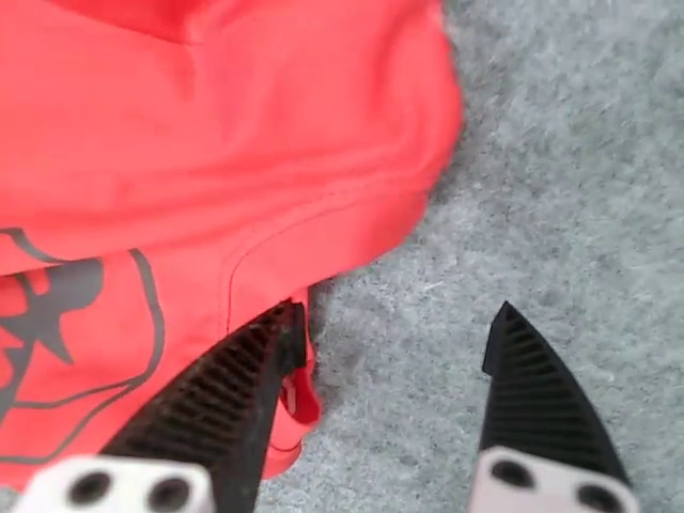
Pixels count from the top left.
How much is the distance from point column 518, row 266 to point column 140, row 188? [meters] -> 0.130 meters
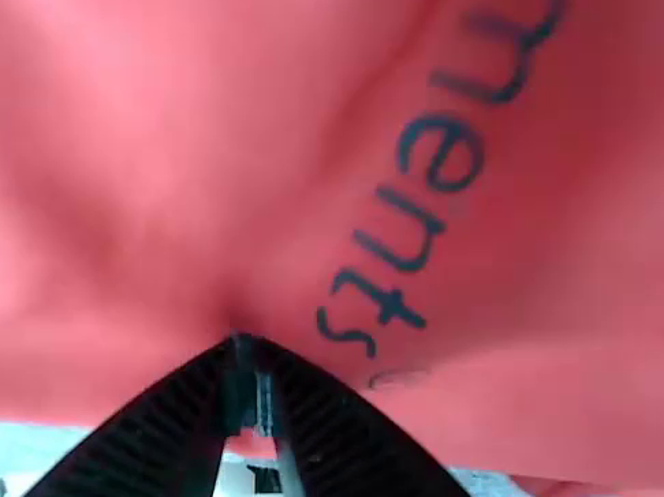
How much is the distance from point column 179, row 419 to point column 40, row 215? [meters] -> 0.049 meters
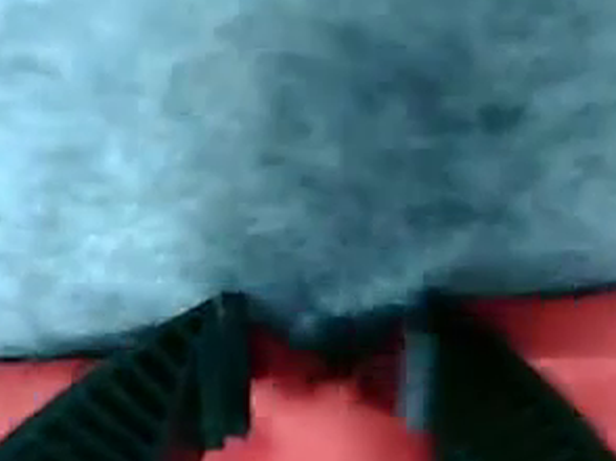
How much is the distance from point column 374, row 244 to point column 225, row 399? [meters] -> 0.032 meters
